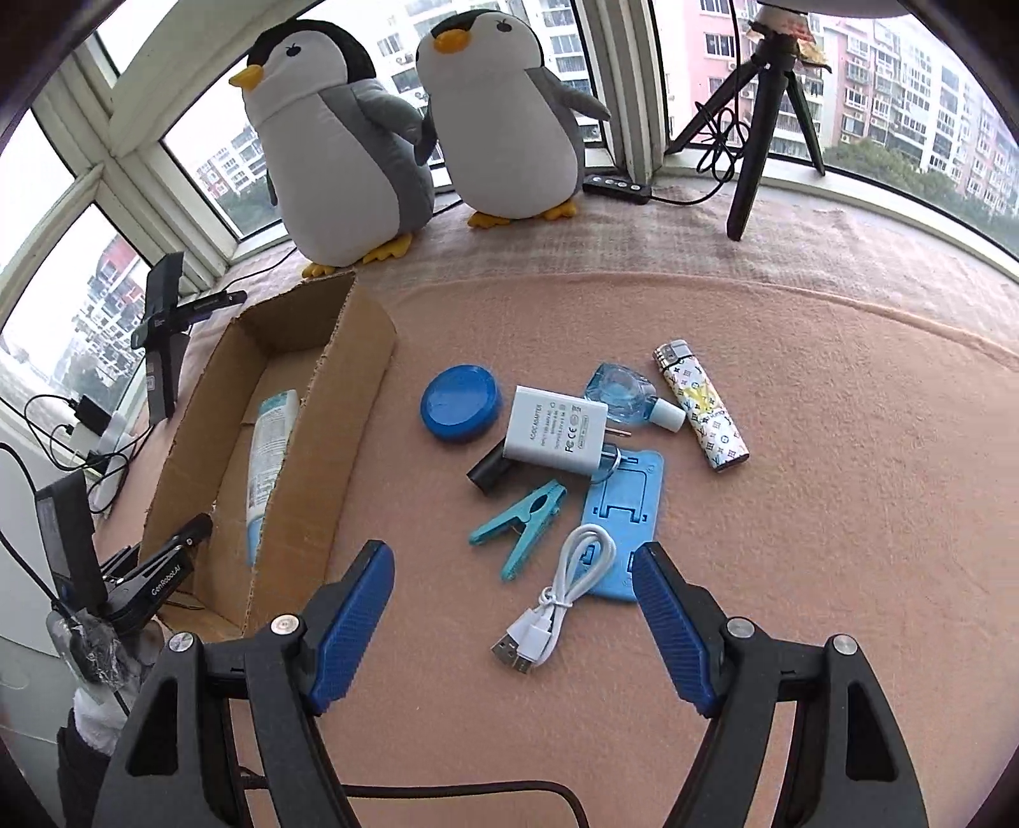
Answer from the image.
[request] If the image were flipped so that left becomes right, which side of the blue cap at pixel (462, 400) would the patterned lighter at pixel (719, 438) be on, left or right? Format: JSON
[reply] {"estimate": "left"}
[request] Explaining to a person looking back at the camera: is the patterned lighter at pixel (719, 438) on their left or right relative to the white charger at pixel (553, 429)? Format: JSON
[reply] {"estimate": "left"}
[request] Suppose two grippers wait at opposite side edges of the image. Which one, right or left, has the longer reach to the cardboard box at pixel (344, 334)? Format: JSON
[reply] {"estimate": "right"}
